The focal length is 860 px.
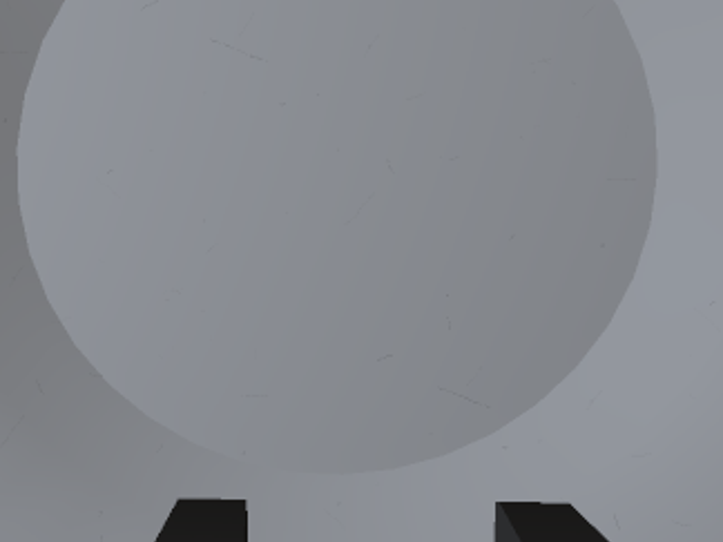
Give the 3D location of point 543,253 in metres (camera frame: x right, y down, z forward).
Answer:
(0.044, -0.005, 0.218)

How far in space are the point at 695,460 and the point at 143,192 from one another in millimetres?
148

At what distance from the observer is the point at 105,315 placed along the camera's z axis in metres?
0.214

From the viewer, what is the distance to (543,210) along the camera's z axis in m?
0.214

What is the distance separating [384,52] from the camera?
200 millimetres

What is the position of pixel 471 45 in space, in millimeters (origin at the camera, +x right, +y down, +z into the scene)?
(26, -52, 201)

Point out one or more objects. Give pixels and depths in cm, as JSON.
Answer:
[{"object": "plate", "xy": [355, 132], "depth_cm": 20.5}]

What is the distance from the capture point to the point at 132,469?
223 millimetres

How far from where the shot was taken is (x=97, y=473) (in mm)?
221

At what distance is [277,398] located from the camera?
224mm

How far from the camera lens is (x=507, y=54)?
20.2 centimetres

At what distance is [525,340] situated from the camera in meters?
0.224
